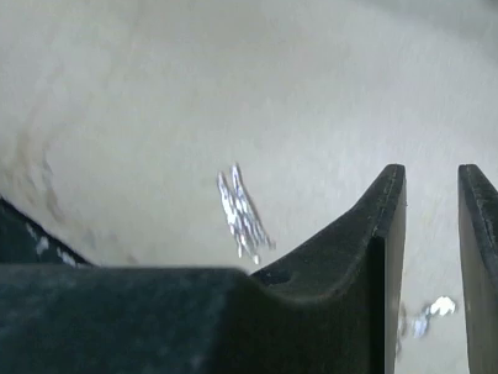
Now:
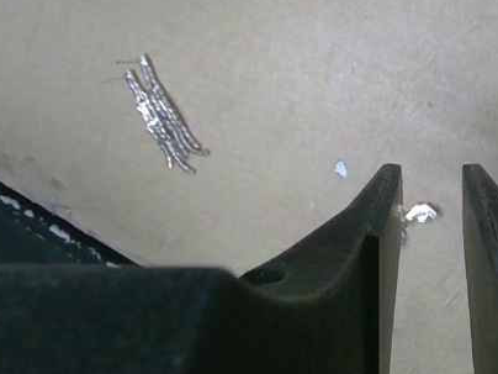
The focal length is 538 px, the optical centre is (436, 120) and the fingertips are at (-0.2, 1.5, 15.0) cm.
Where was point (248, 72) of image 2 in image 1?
[318, 187]
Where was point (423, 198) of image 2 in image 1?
[445, 293]
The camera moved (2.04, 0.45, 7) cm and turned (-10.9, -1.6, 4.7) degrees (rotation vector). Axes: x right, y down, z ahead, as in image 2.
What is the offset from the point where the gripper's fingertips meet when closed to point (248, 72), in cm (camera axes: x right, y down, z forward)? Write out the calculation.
Match in image 1: (318, 187)
Lens distortion: small
Corrected for the turn = (318, 187) rotated by (10.9, 1.6, -4.7) degrees = (336, 93)
Parallax in x = 336 − 248 = 88 px
Pixels from centre = 336 − 436 = -100 px
Depth = (focal length × move right − pixels from centre × move ahead) / parallax = (538 × 2.04 − (-100) × 7) / 88 = (1097.52 − (-700)) / 88 = 1797.52 / 88 = 20.4 cm
Right of the camera = (x − centre x) × depth / focal length = (248 − 436) × 20.4 / 538 = -7.1 cm
Down from the camera = (y − centre y) × depth / focal length = (72 − 120) × 20.4 / 538 = -1.8 cm
Offset = (right, down, depth) − fingertips = (-7.1, -1.8, 20.4) − (-0.2, 1.5, 15.0) = (-6.9, -3.3, 5.4) cm
Between the fingers? no
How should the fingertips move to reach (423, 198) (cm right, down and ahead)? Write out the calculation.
Match in image 1: (445, 293)
Lens distortion: small
Corrected for the turn = (445, 293) rotated by (10.9, 1.6, -4.7) degrees = (469, 184)
Parallax in x = 469 − 423 = 46 px
Pixels from centre = 469 − 436 = 33 px
Depth = (focal length × move right − pixels from centre × move ahead) / parallax = (538 × 2.04 − 33 × 7) / 46 = (1097.52 − 231) / 46 = 866.52 / 46 = 18.8 cm
Right of the camera = (x − centre x) × depth / focal length = (423 − 436) × 18.8 / 538 = -0.5 cm
Down from the camera = (y − centre y) × depth / focal length = (198 − 120) × 18.8 / 538 = 2.7 cm
Offset = (right, down, depth) − fingertips = (-0.5, 2.7, 18.8) − (-0.2, 1.5, 15.0) = (-0.3, 1.2, 3.8) cm
Between the fingers? no
